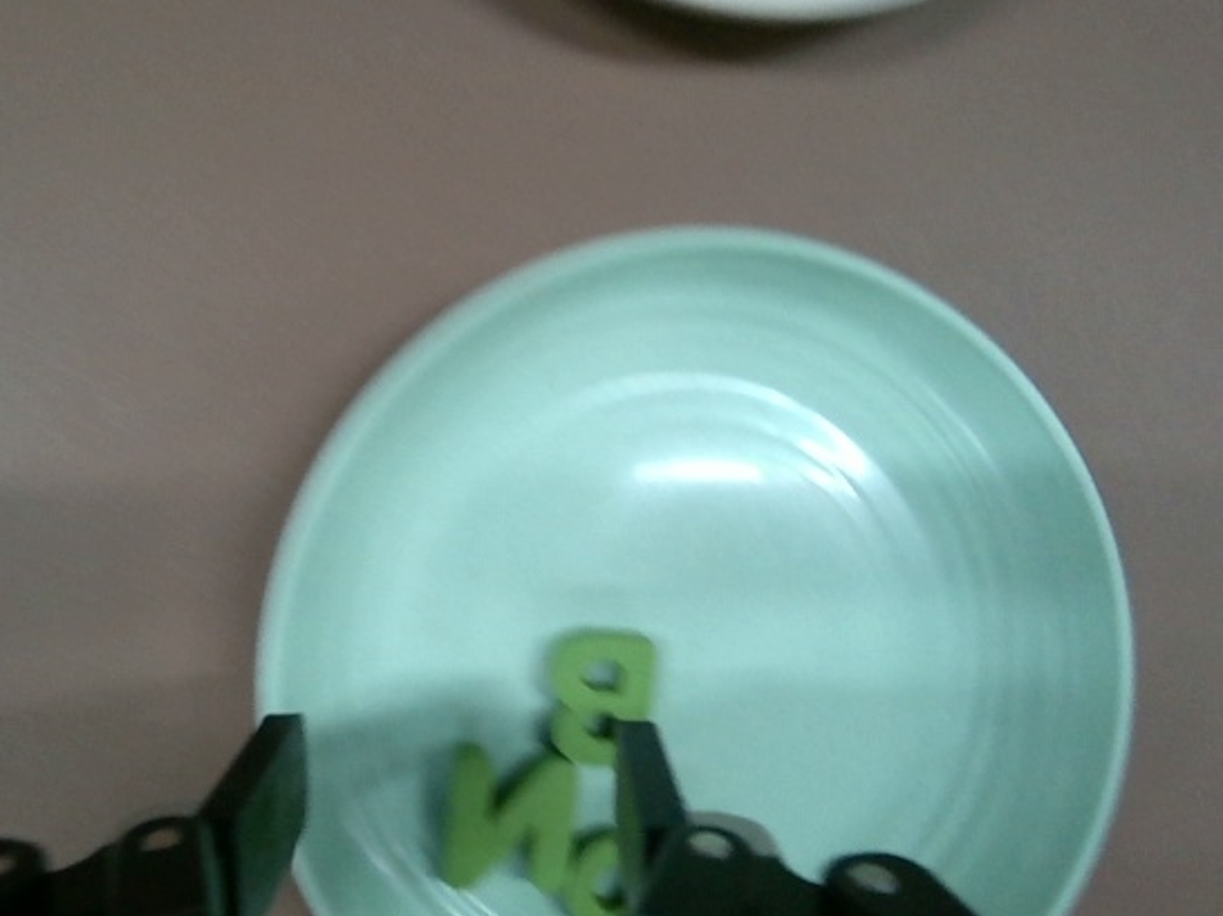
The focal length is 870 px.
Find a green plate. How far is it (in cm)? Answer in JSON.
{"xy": [717, 442], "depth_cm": 20.5}
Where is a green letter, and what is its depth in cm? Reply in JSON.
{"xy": [489, 823], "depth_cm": 19.1}
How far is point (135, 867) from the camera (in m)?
0.111
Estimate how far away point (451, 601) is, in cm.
19.8
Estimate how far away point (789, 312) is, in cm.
20.0
